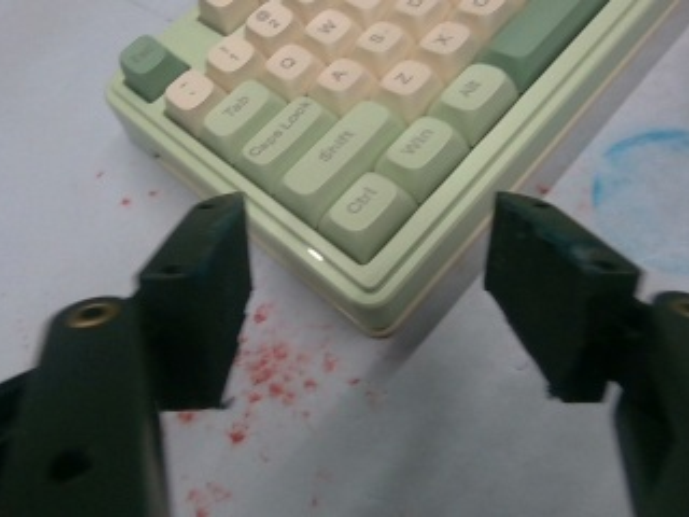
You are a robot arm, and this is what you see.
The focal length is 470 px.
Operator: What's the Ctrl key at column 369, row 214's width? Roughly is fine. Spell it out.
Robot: Two centimetres
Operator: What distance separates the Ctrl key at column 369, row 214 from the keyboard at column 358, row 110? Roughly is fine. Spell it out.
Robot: Four centimetres
